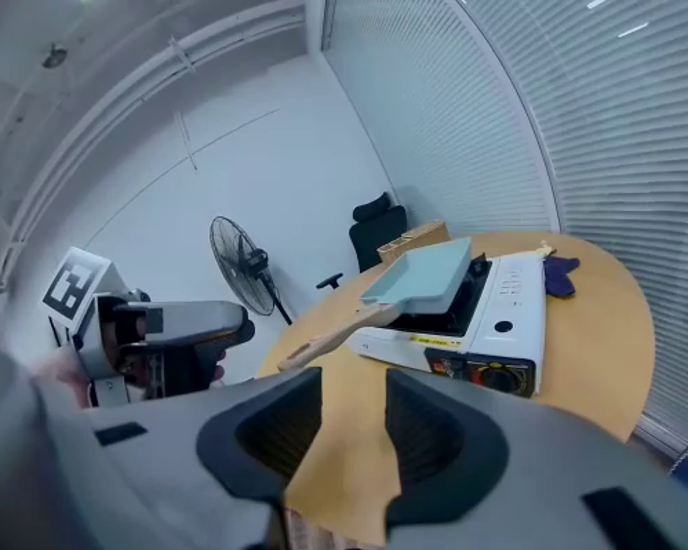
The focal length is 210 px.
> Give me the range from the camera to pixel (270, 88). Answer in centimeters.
129.6 centimeters.
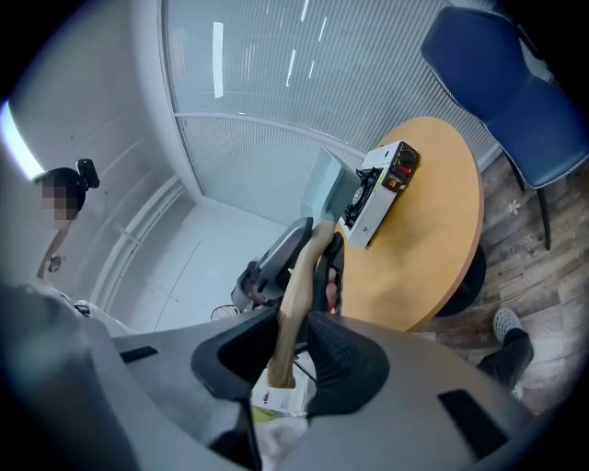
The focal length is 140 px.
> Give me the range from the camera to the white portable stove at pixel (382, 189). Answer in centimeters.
33.1 centimeters.
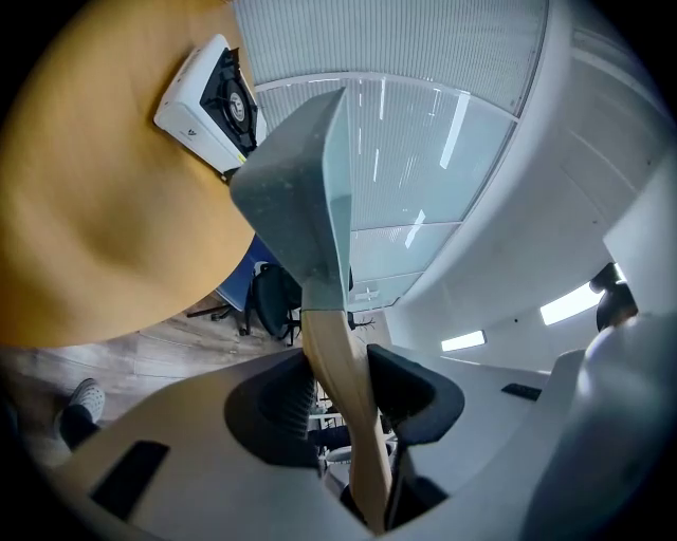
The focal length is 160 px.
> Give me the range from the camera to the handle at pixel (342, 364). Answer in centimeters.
7.3 centimeters.
